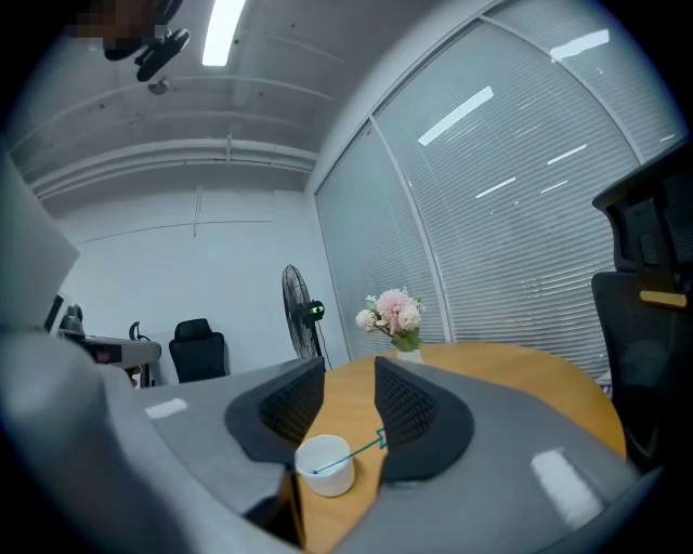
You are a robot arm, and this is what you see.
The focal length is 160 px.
[INFO] deeper object, point 314,184 vs point 336,186: point 314,184
[INFO] deeper object, point 343,187 vs point 295,129: point 295,129
[INFO] deeper object, point 461,294 vs point 270,298: point 270,298
[INFO] depth at point 236,331: 5 feet
[INFO] point 461,294 distance from point 314,184: 6 feet
[INFO] true distance point 270,298 to point 343,187: 4 feet
